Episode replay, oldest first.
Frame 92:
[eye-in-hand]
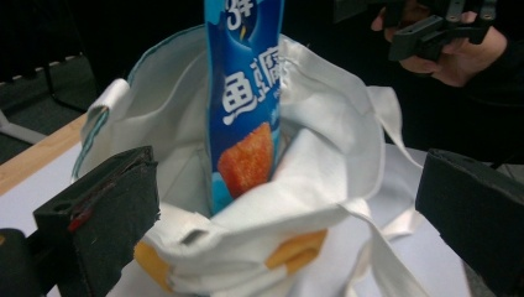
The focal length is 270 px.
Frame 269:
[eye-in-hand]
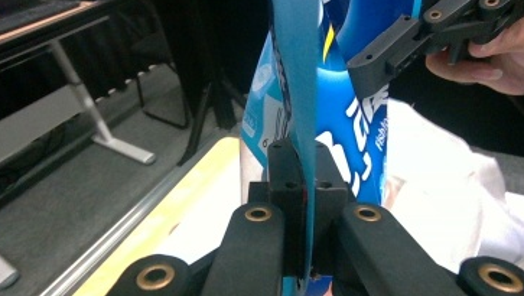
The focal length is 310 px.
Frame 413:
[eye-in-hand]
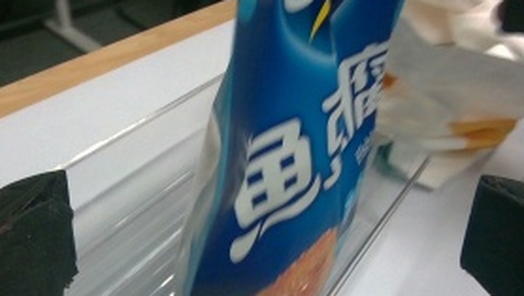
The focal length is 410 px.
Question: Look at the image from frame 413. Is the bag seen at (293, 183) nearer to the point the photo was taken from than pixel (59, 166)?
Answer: Yes

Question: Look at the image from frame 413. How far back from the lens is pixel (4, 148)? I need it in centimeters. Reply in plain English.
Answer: The camera is 32.9 centimeters from pixel (4, 148).

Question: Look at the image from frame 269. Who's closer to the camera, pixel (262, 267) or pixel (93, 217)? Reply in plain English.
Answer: Pixel (262, 267) is closest.

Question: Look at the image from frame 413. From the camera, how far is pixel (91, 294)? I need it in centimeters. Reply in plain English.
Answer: Its depth is about 24.2 centimeters.

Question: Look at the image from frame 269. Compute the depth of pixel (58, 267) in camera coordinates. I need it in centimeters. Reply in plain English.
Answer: Around 123.3 centimeters.

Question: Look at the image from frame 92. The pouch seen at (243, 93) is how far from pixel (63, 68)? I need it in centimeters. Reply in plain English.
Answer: Straight line: 235.8 centimeters.

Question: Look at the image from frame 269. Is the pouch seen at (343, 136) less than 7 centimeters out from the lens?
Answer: No

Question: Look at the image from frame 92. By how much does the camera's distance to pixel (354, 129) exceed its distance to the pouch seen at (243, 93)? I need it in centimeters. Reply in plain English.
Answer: Roughly 8.5 centimeters farther from the camera.

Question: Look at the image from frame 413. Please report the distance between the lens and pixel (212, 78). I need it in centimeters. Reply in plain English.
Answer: Pixel (212, 78) sits about 45.5 centimeters away.

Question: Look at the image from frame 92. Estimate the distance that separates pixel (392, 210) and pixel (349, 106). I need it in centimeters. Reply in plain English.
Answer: The distance is about 13.5 centimeters.

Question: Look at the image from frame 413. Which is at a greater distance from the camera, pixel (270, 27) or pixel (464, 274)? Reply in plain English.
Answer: Pixel (464, 274) is further.

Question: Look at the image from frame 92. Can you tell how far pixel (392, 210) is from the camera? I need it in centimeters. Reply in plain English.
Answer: 31.8 centimeters or so.

